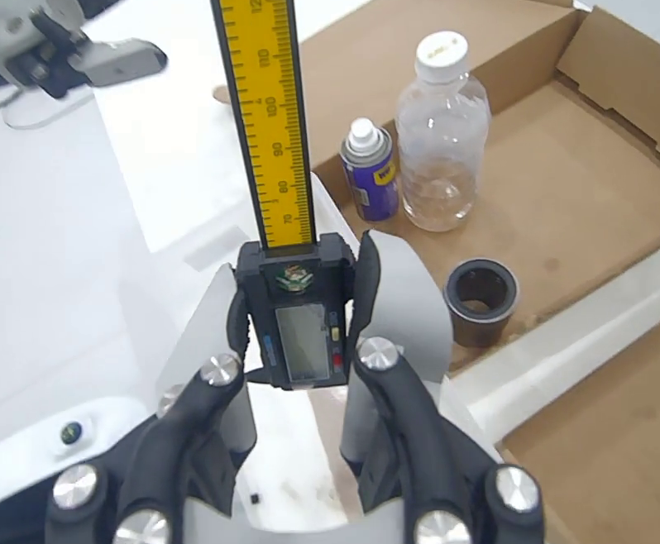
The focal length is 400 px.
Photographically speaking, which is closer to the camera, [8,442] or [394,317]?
[394,317]

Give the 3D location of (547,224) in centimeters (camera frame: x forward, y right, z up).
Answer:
(36.7, 19.6, 4.3)

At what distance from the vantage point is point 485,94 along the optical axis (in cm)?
27.4

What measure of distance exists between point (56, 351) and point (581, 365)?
163.6cm

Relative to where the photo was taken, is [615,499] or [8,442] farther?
[8,442]

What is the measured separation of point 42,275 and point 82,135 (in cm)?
77.9

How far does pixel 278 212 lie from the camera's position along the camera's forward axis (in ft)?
0.373

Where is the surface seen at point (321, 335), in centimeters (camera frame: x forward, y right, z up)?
(12.8, -0.3, -2.0)

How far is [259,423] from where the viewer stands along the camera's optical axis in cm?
35.1

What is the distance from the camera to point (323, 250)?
0.387 feet

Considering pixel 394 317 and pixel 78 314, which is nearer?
pixel 394 317

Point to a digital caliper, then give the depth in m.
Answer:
(262, 63), 0.089 m

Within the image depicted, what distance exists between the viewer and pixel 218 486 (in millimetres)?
77

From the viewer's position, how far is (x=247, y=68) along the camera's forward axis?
90mm

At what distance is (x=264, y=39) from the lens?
86mm

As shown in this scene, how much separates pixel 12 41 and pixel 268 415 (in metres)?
0.330

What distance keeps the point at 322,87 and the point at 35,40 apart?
12.25 inches

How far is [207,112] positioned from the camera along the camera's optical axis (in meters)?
0.544
